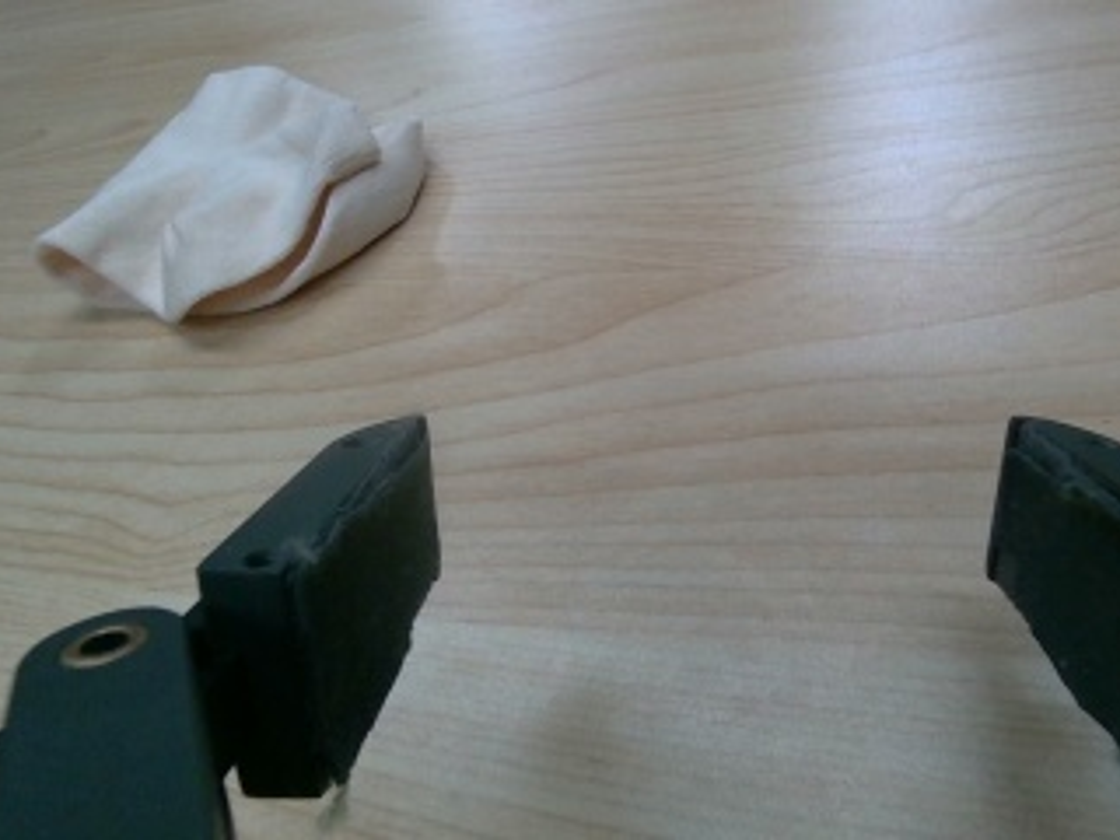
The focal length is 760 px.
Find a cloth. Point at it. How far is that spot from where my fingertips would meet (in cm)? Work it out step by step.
Where the fingertips would meet: at (713, 463), depth ≈ 11.2 cm
Cloth: at (264, 183), depth ≈ 19.5 cm
Ahead = object depth − fingertip depth = 19.5 − 11.2 = 8.3 cm
Right of the fingertips ≈ -10.9 cm
Down from the fingertips ≈ -6.7 cm
Straight-line distance = √(ahead² + right² + down²) = √(8.3² + (-10.9)² + (-6.7)²) = 15.3 cm
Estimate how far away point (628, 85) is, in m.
0.229
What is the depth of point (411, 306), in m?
0.184
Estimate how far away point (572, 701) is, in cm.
11.6
